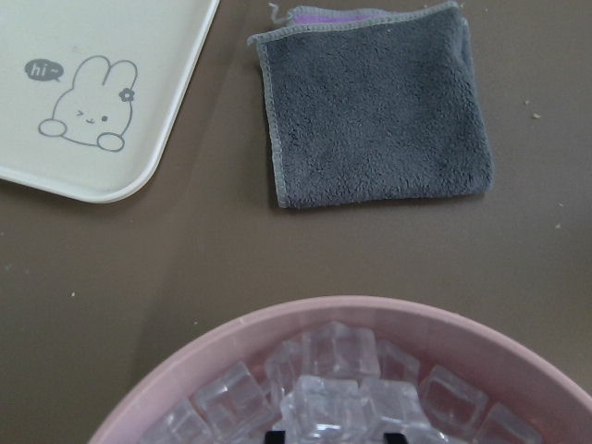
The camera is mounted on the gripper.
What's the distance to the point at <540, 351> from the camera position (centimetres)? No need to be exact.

About 23 cm.

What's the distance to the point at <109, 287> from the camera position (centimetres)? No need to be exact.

About 25 cm.

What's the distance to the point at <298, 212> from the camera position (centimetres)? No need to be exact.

About 25 cm.

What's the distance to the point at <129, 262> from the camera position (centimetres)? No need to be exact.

About 25 cm.

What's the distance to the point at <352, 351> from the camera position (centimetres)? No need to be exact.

About 17 cm.

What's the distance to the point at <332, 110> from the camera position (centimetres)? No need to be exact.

About 26 cm.

